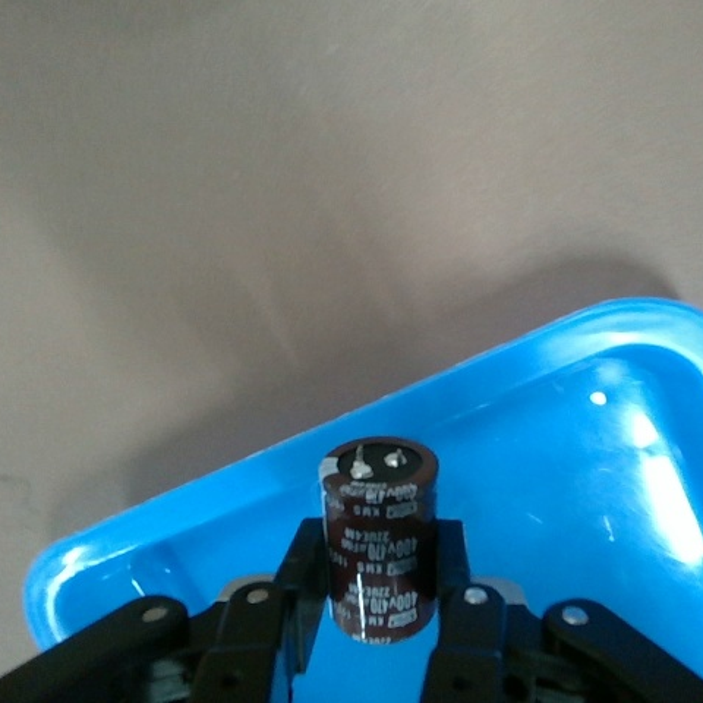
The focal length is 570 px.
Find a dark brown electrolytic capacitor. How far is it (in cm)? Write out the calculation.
Position in the image: (377, 535)
Endpoints: (380, 437), (380, 643)
Span in pixels = 643 - 437 = 206 px
Physical span: about 5.1 cm
Depth = focal length * physical span / span in pixels = 570 * 5.1 / 206 = 14.1 cm
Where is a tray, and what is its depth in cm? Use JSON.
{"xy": [646, 484], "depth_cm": 19.9}
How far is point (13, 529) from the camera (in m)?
0.234
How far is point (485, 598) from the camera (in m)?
0.117
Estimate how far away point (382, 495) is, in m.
0.127
